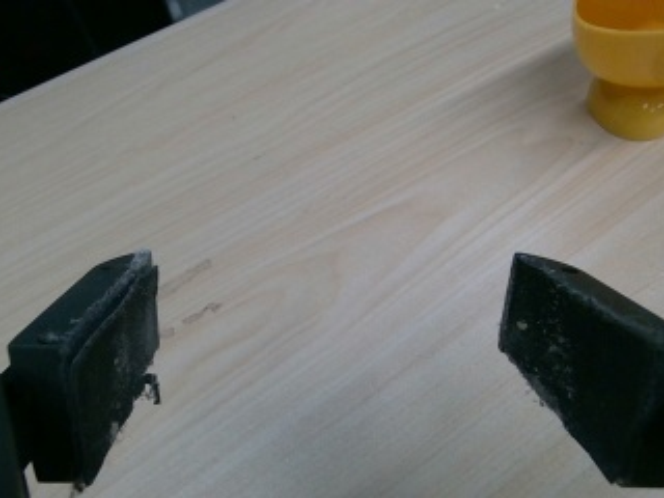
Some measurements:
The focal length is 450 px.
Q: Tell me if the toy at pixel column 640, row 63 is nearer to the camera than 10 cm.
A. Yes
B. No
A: B
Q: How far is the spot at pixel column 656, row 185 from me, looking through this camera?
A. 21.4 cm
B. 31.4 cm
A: A
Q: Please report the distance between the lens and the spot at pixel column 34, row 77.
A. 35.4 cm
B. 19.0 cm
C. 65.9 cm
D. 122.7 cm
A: D
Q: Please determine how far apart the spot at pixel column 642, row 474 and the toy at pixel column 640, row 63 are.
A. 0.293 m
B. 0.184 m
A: B
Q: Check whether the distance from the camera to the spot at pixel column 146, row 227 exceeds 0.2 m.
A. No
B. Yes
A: B
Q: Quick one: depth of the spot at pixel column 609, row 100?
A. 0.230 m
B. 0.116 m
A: A
